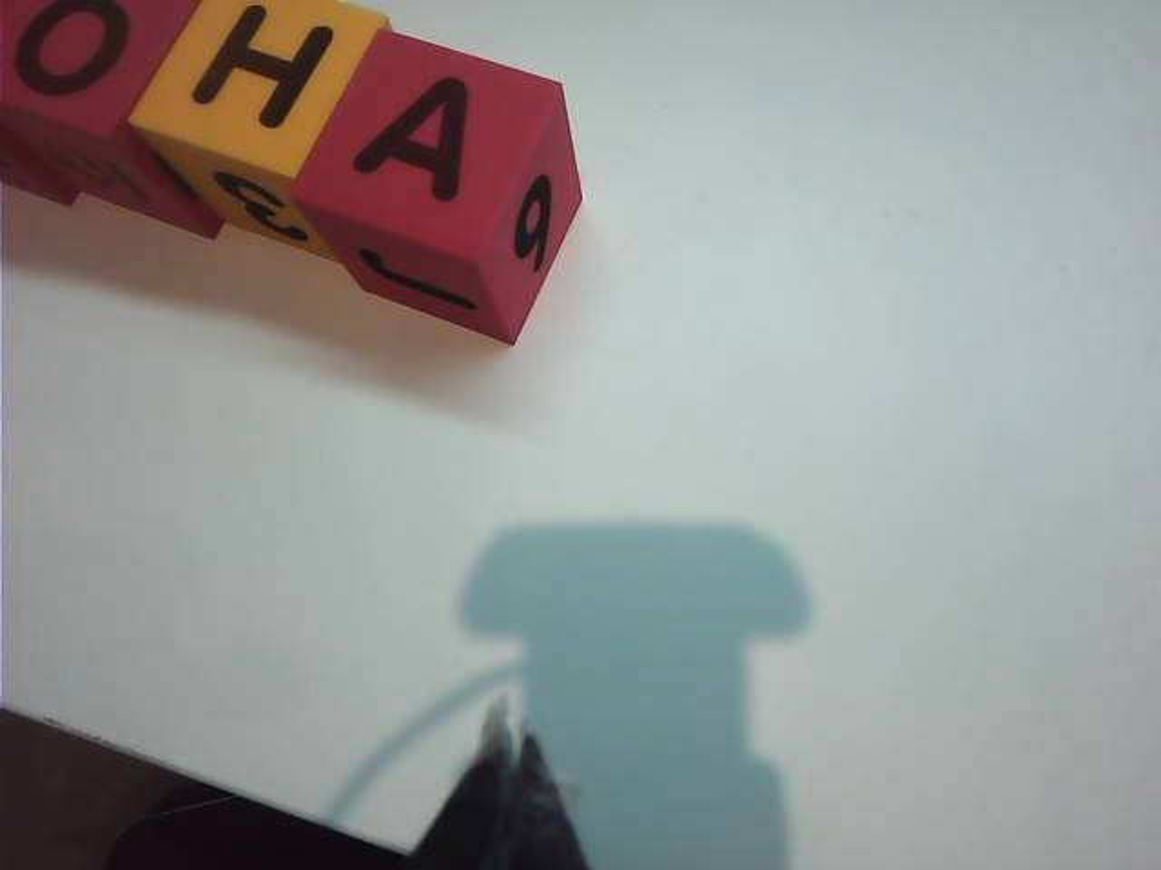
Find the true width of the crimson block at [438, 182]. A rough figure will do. Roughly 7 cm
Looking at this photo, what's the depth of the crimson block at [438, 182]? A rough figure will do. Roughly 19 cm
